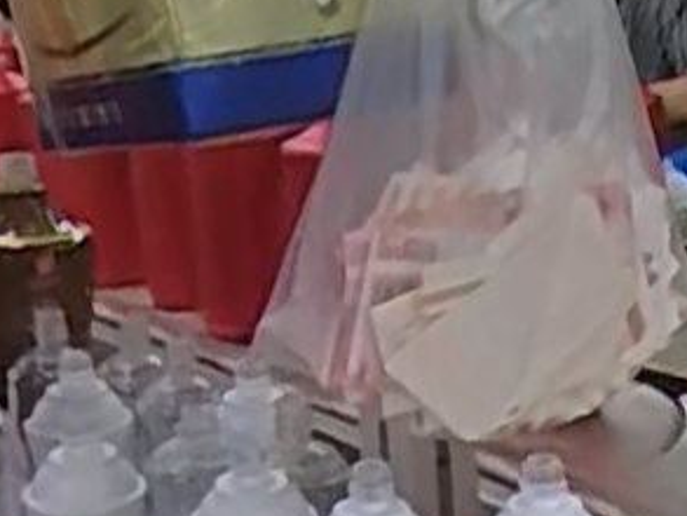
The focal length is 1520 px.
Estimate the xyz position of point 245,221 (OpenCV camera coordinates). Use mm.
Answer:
(-76, -28, 1186)

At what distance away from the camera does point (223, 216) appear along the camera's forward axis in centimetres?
116.2

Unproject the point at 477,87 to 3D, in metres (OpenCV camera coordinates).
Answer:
(0.053, -0.068, 0.603)

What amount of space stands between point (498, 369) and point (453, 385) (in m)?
0.019

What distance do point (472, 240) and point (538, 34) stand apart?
8.5 cm

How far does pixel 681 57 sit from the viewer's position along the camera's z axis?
87.06 inches

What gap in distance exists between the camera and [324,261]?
585 mm

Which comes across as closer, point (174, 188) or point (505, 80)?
point (505, 80)

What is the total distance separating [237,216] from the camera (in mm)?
1177

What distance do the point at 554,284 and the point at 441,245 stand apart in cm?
5.1

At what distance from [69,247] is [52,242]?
0.016 m

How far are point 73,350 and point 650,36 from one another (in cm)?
154.2

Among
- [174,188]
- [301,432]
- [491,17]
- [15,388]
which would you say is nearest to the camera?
[491,17]

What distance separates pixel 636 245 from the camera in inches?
24.91

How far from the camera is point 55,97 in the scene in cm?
61.5

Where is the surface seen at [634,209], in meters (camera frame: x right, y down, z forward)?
(0.122, -0.020, 0.628)

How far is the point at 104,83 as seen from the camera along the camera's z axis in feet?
1.911

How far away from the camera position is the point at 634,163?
625 millimetres

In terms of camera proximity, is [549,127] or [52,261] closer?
[549,127]

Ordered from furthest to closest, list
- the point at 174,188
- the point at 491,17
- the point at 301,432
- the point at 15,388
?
the point at 174,188 → the point at 15,388 → the point at 301,432 → the point at 491,17

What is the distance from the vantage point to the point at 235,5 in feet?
1.868

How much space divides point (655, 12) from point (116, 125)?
168.1 centimetres

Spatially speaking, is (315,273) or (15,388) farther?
(15,388)
